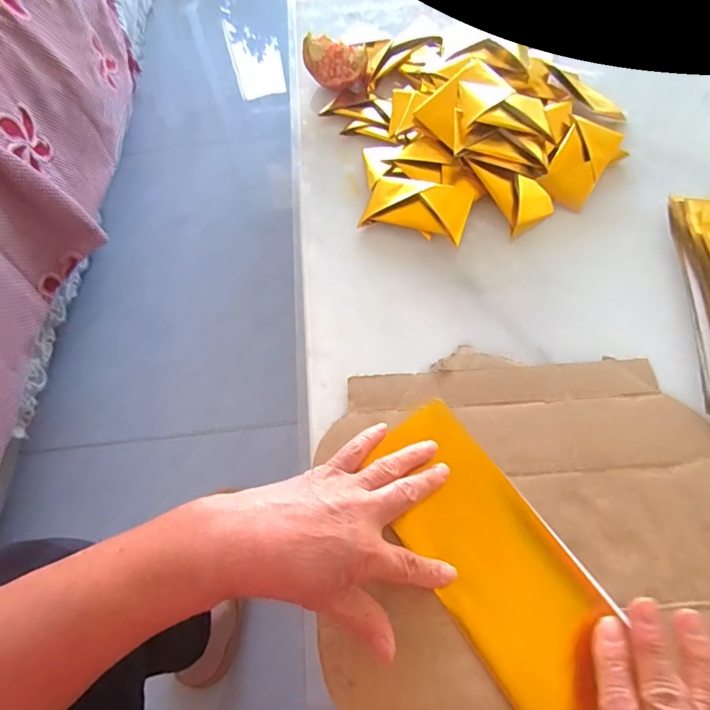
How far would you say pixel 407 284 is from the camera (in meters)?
0.444

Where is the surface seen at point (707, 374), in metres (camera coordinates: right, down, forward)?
(0.292, 0.016, 0.384)

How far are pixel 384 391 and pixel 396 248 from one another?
0.158 m

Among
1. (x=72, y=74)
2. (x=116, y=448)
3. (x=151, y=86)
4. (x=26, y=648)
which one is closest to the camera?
(x=26, y=648)

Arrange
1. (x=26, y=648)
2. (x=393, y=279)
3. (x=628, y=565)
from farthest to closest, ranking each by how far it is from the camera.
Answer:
1. (x=393, y=279)
2. (x=628, y=565)
3. (x=26, y=648)

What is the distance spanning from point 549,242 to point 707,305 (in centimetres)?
14.6

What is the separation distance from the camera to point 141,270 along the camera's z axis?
102.6cm

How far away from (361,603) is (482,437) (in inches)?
6.12

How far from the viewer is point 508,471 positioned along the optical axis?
0.357 meters

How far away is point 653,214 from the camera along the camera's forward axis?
45.9 centimetres

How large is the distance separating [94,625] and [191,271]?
0.895 metres

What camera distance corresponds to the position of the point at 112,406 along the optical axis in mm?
883

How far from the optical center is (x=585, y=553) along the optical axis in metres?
0.327

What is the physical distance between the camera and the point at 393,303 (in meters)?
0.433

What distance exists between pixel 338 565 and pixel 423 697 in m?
0.107

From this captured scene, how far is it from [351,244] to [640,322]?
276 millimetres

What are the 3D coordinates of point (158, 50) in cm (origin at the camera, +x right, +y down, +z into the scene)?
(-68.4, -105.9, 161.4)

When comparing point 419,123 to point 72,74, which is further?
point 72,74

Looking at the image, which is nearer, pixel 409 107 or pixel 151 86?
pixel 409 107

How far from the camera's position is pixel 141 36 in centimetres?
148.9

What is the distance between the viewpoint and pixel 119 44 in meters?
1.174

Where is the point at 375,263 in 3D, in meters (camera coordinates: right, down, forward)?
(0.020, -0.090, 0.457)
